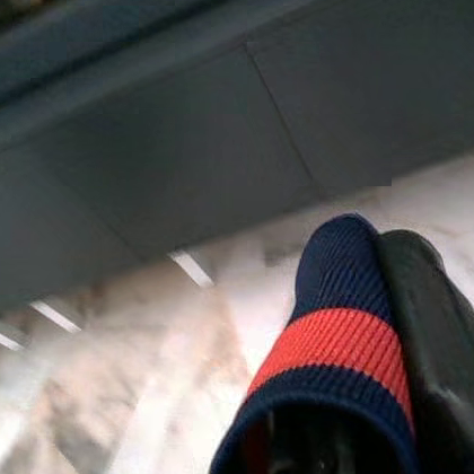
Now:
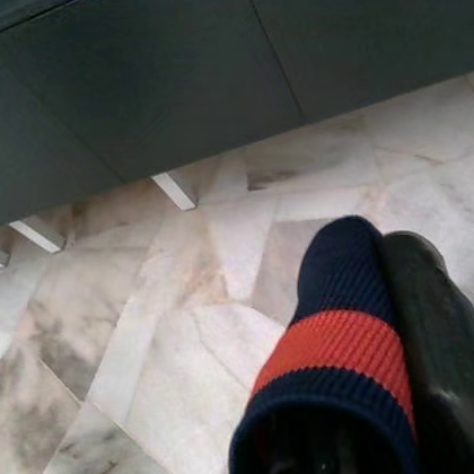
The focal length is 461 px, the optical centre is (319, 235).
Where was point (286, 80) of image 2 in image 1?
[303, 164]
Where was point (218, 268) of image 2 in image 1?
[237, 346]
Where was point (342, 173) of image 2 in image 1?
hidden
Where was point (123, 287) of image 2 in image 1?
[141, 367]
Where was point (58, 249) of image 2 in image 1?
[77, 329]
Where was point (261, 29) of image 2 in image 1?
[280, 120]
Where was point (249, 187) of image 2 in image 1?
[266, 263]
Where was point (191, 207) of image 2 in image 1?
[209, 284]
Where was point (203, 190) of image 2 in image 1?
[221, 266]
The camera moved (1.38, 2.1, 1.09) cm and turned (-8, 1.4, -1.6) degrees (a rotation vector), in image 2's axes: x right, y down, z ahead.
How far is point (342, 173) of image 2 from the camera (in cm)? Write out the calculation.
Same point in image 1: hidden, so can't triangulate
Depth ~ 100.0 cm
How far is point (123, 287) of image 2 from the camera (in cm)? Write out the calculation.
Same point in image 1: (141, 367)
Lens distortion: small
With the camera's turn undone = (141, 367) rotated by (8, -1.4, 1.6) degrees = (131, 296)
Disparity in y = 296 - 287 = 9 px, too small to triangulate
Depth ~ 103.6 cm
